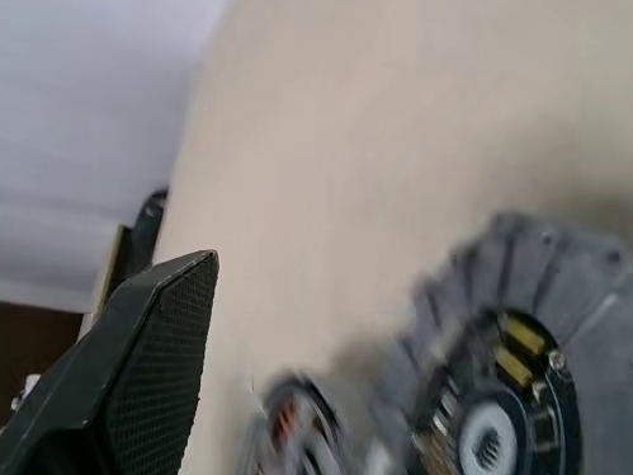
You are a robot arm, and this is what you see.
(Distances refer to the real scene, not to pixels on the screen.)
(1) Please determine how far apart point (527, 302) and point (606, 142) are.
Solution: 5.1 centimeters
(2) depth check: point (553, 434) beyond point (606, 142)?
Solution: no
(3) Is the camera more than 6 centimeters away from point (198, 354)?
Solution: yes
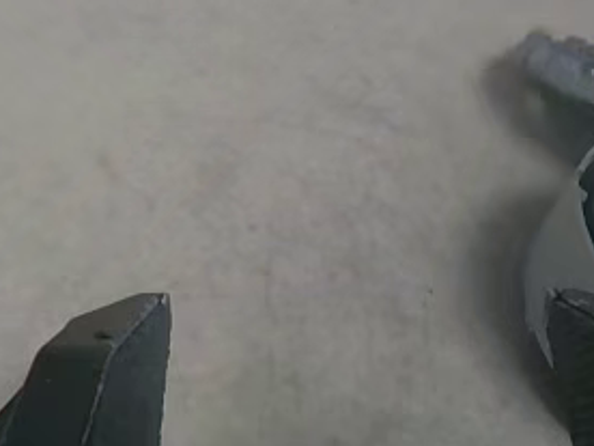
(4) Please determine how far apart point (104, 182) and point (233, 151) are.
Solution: 2.9 centimeters
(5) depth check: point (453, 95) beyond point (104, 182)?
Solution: yes
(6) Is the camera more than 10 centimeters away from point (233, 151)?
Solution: yes
